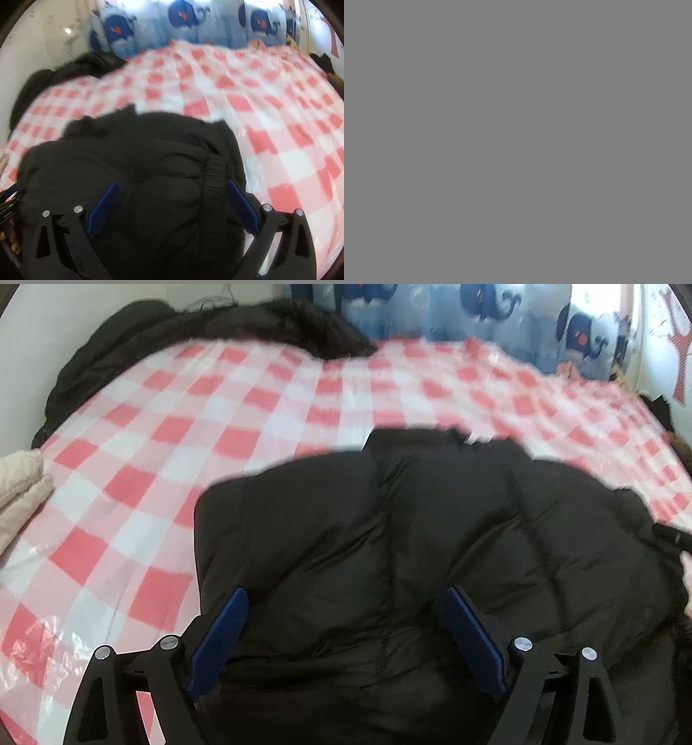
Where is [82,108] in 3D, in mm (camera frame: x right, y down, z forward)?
(-383, -151, 462)

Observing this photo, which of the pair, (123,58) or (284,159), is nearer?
(284,159)

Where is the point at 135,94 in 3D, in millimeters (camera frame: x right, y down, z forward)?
(-126, -168, 417)

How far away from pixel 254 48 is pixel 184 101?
854 millimetres

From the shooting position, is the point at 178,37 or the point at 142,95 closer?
the point at 142,95

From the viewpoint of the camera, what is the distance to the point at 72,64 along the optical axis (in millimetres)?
526

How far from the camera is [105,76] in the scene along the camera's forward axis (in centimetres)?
59.8

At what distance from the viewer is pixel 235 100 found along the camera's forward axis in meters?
0.283

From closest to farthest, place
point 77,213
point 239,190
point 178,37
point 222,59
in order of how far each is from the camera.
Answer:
point 77,213 → point 239,190 → point 222,59 → point 178,37

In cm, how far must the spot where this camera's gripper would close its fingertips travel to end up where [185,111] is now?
21.4

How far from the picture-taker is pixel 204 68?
16.36 inches

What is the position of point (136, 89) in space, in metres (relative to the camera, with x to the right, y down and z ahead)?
(-0.125, -0.192, 0.432)

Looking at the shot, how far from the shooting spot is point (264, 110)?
0.241 m

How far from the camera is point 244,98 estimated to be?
28.0 cm

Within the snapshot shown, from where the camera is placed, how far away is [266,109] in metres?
0.242

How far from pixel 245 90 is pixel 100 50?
2.956ft

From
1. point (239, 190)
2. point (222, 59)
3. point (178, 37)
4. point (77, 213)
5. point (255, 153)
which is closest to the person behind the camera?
point (77, 213)

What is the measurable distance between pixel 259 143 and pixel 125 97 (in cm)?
42.3

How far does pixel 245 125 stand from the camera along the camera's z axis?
0.226 meters

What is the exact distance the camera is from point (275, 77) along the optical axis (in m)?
0.315

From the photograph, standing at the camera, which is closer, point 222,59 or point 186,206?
point 186,206

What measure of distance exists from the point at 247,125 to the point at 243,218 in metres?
0.197

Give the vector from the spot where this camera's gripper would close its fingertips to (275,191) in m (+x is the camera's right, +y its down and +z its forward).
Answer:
(0.145, 0.032, 0.005)

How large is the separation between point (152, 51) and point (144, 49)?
0.380 ft

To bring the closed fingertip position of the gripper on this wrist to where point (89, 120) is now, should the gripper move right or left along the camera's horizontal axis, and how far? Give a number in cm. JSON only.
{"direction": "left", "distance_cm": 21.1}

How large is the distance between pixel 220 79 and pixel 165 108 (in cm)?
20.7

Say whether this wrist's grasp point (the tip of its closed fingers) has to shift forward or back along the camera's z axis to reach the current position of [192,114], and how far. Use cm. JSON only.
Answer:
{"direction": "forward", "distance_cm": 16.2}
